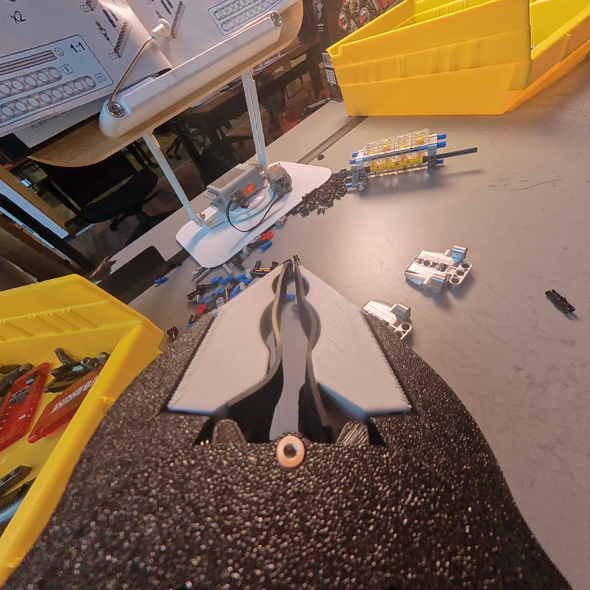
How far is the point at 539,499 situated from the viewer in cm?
10.7

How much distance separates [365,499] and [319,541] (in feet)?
0.034

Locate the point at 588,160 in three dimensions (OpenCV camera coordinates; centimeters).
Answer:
(25.0, -11.4, 21.1)

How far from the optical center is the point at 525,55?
0.242 metres

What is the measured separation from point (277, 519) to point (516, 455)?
137 mm

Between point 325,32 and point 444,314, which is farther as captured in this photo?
point 325,32

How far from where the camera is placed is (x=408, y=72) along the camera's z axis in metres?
0.335

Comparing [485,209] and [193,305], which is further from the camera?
[193,305]

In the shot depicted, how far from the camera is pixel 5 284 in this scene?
1.687m

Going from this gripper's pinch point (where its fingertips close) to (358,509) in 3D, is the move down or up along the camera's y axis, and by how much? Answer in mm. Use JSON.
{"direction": "down", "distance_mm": 53}

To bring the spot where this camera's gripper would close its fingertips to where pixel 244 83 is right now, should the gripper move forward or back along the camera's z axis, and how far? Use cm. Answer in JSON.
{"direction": "forward", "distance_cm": 15.0}

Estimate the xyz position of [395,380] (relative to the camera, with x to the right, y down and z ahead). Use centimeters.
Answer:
(2.9, 2.5, 7.2)

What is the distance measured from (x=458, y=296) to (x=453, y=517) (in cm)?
16.5

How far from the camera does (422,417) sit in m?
0.063

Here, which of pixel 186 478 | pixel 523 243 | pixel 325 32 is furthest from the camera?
pixel 325 32

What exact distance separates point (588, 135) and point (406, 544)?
0.368 metres

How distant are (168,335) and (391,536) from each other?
0.862 feet

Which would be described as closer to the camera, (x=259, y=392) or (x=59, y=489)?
(x=259, y=392)

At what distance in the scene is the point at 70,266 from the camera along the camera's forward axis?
6.762 feet

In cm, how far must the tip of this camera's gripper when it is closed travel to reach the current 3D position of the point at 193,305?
16.9

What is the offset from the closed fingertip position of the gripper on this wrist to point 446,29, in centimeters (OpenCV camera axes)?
(16.7, -27.8, 12.0)

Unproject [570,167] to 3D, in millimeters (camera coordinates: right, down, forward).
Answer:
(237, -109, 213)

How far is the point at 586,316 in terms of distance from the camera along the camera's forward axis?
0.143 meters

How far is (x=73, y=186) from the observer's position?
5.503 ft

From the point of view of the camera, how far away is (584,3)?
306 mm

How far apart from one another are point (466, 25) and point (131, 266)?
51.3cm

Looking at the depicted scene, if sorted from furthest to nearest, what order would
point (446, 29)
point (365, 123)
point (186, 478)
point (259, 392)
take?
point (365, 123)
point (446, 29)
point (259, 392)
point (186, 478)
